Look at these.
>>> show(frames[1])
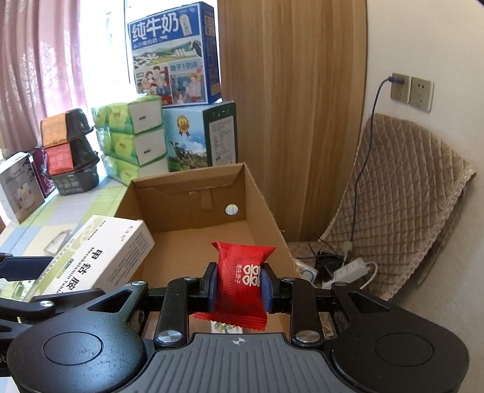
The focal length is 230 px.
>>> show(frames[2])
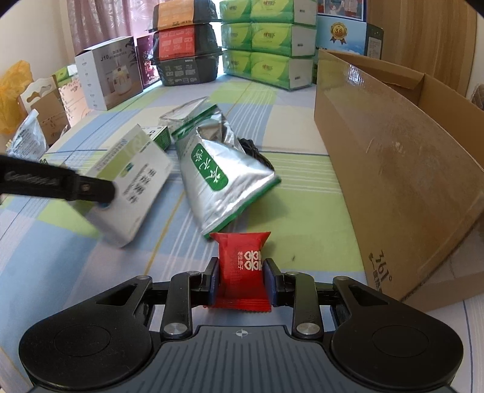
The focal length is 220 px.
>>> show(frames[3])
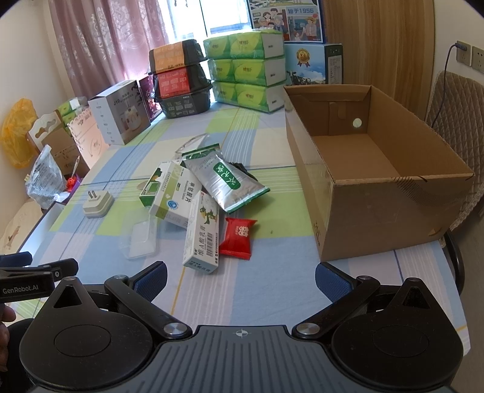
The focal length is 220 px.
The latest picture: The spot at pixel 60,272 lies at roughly sixteen centimetres from the camera.
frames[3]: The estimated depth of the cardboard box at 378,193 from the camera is nineteen centimetres.
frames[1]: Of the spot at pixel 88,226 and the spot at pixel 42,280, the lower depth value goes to the spot at pixel 42,280.
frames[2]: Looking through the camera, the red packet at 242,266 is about thirteen centimetres away.
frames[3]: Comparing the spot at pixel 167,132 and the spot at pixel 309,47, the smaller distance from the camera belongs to the spot at pixel 309,47.
